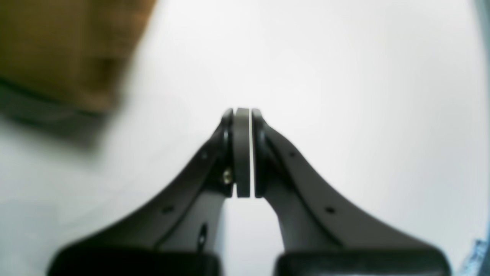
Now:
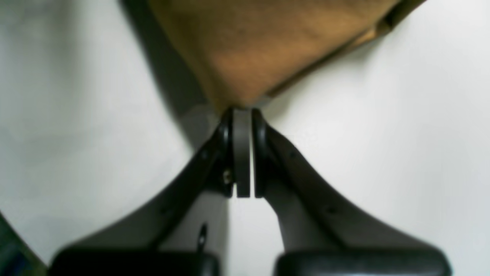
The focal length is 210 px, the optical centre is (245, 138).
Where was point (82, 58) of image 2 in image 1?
out of view
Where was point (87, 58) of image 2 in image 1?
out of view
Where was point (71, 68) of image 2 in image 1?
out of view
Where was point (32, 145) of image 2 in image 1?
out of view
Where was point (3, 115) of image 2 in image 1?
out of view
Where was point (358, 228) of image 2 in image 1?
on the gripper
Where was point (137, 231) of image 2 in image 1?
on the gripper
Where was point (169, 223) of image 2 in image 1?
on the gripper
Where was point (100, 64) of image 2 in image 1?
out of view
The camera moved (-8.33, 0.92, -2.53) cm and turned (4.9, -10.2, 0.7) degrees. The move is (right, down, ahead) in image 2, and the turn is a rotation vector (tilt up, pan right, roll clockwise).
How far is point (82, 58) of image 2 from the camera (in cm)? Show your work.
Same point in image 1: out of view, so can't triangulate
Estimated depth ≈ 12.6 cm
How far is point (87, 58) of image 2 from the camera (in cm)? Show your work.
Same point in image 1: out of view, so can't triangulate
Estimated depth ≈ 12.7 cm
